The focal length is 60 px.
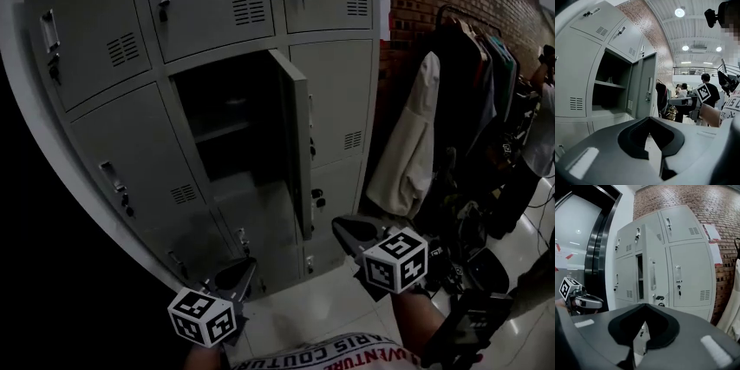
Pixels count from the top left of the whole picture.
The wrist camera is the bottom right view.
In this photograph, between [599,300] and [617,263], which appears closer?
[599,300]

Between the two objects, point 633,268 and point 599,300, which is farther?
point 633,268

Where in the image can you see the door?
(649, 274)

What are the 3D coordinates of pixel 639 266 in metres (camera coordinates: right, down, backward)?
(-0.071, -0.099, -0.514)

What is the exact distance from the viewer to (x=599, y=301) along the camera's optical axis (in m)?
0.17

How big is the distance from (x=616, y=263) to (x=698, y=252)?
2.476 feet

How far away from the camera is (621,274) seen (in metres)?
0.57

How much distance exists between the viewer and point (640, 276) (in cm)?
50.6

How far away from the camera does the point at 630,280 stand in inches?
20.42

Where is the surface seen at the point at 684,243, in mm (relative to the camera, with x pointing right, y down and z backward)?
(256, -233, -328)

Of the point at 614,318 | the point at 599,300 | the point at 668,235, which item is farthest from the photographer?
the point at 668,235

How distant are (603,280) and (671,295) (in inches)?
25.23

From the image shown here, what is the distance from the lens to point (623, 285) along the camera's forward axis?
0.56m

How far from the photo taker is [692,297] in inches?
12.22

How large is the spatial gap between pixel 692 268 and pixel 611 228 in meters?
1.03

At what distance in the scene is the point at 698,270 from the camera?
0.974ft

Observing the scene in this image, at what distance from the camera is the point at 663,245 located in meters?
0.39

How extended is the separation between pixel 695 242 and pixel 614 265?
2.615 ft
